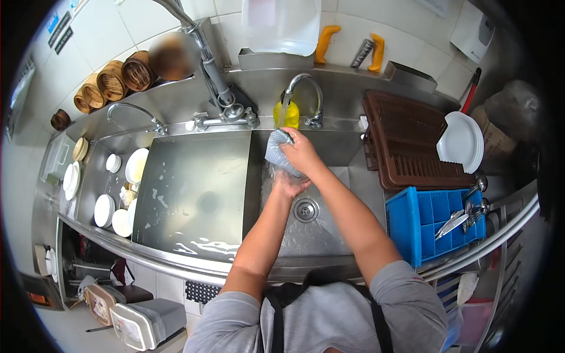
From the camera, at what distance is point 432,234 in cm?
33.4

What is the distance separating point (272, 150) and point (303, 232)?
1.678ft

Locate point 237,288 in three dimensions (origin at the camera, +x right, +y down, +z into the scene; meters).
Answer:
(-0.066, 0.196, 0.262)

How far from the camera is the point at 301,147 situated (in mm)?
346

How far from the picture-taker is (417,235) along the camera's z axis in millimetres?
305

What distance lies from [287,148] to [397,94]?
425 mm

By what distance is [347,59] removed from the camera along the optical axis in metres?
0.42

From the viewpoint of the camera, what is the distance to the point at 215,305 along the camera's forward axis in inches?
8.23

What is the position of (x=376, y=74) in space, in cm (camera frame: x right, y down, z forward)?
(31.7, -32.1, 44.2)

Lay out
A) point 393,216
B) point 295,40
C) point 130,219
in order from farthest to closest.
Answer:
point 130,219
point 393,216
point 295,40

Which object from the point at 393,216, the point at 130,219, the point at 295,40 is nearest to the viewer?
the point at 295,40

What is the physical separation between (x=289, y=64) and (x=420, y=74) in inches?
17.48

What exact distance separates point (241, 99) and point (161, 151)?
0.42 m

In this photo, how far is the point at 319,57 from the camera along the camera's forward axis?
413 mm

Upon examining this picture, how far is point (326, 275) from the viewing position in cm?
26.4

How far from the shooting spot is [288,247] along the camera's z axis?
74.2 cm

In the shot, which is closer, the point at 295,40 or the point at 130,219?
the point at 295,40

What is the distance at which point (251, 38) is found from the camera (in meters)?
0.32

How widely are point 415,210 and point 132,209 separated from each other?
1.05 meters

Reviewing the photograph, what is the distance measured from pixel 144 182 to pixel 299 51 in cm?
70.4

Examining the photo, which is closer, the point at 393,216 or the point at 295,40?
the point at 295,40

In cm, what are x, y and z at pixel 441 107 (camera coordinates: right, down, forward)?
(60.3, -24.8, 41.2)
